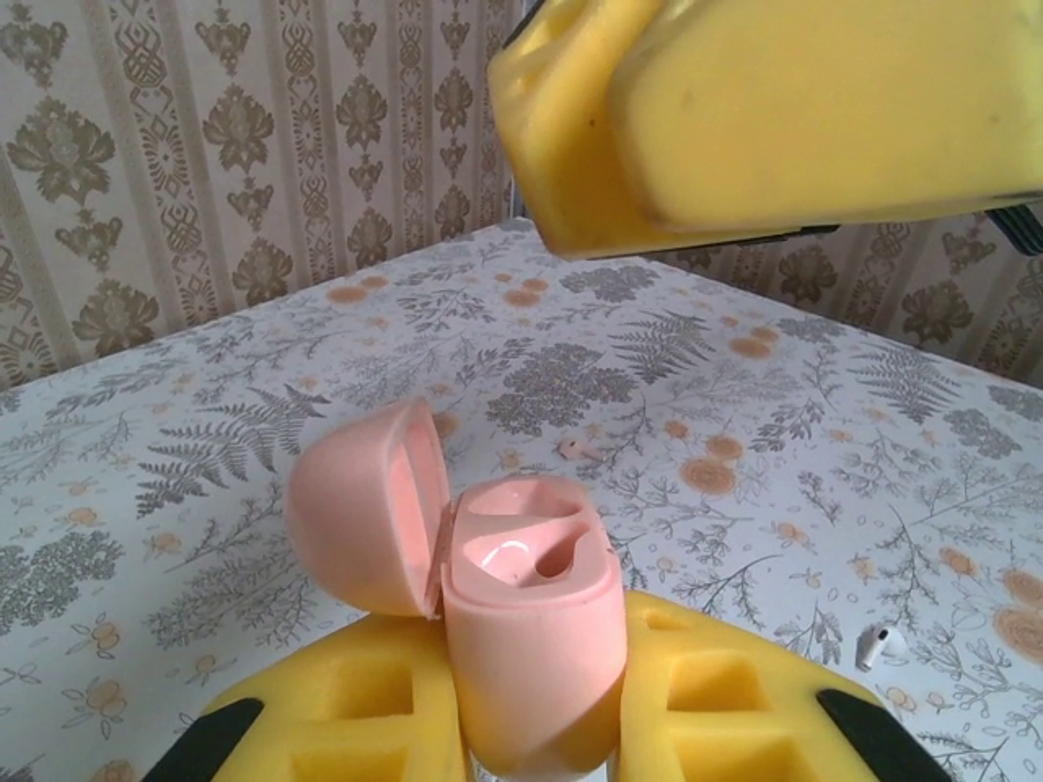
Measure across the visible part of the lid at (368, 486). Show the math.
Physical span ≈ 2.3 cm
Edge pixels: (368, 414), (368, 610)
Span in the image = 610 − 414 = 196 px
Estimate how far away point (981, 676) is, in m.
0.334
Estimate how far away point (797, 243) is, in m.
0.740
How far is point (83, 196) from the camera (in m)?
0.480
